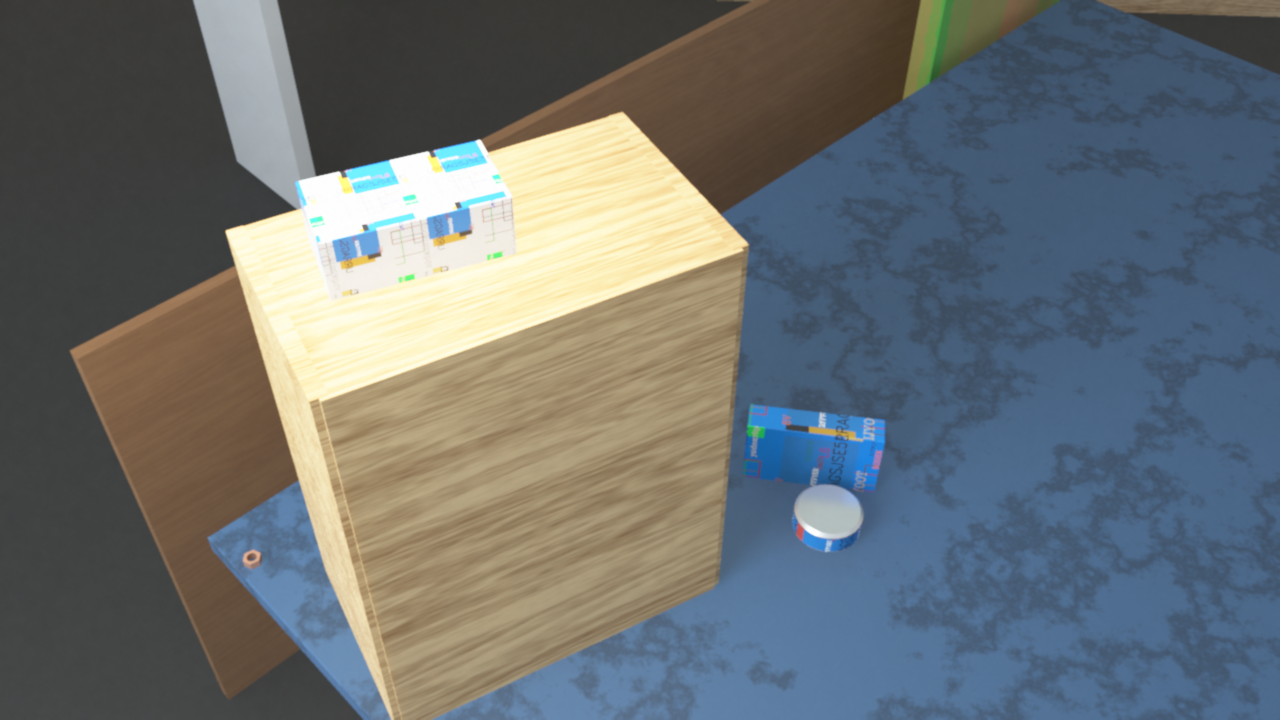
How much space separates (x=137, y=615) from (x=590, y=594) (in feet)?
3.982

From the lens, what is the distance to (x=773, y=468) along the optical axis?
1573 millimetres

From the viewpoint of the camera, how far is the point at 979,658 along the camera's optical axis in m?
1.406

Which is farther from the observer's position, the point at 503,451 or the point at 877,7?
the point at 877,7

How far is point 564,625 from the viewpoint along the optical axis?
1358 millimetres

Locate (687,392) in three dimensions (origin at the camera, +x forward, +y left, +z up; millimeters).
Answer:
(1196, -46, -32)

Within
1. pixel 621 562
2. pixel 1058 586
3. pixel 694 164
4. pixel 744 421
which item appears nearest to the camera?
pixel 621 562

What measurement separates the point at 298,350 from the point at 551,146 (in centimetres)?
34.8

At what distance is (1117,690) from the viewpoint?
1.378 metres

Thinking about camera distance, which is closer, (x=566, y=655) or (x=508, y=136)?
(x=566, y=655)

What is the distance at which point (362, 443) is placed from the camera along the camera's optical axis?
40.15 inches

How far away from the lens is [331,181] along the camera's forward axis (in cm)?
106.4

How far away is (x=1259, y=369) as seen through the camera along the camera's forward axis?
5.712ft

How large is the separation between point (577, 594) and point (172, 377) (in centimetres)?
66.7

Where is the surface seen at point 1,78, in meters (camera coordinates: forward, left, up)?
(3.438, 1.788, 0.788)

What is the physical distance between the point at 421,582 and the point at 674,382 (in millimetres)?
310

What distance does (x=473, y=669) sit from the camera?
4.343 feet
